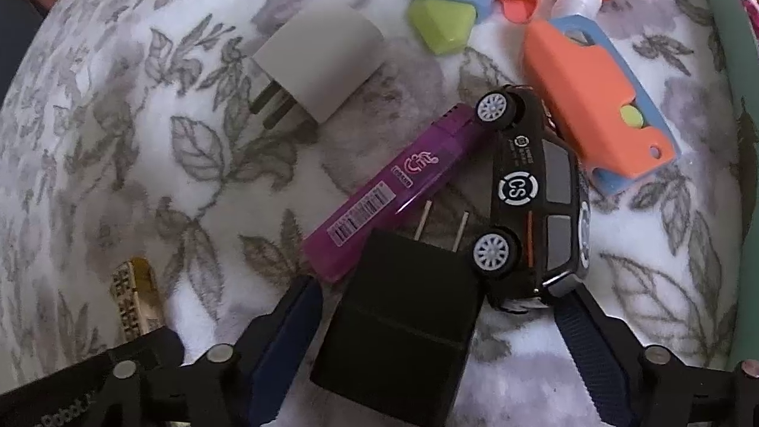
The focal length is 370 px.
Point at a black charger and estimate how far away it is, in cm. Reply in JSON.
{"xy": [393, 353], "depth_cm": 9.1}
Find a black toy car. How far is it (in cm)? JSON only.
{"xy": [528, 259], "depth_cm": 9.0}
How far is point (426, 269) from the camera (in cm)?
9.9
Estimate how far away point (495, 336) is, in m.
0.115
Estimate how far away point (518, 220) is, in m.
0.094
